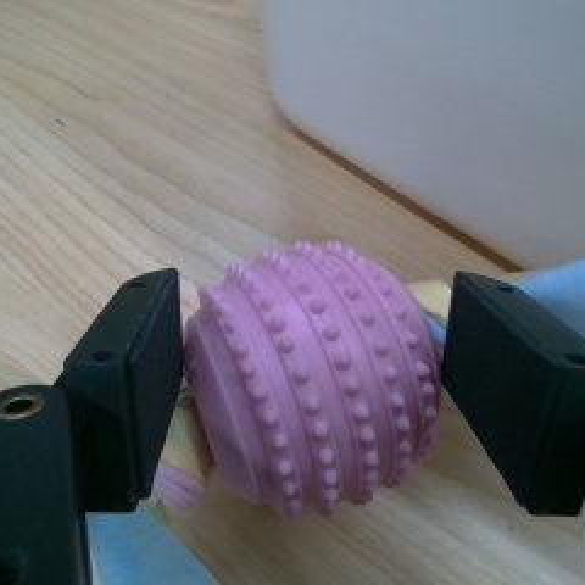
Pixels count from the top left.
For a two-finger grasp, how wide is the ribbed toy?
A. 47 millimeters
B. 206 millimeters
C. 99 millimeters
=> A
In this picture, how far from the camera is the ribbed toy?
A. 182 millimeters
B. 93 millimeters
C. 353 millimeters
=> B
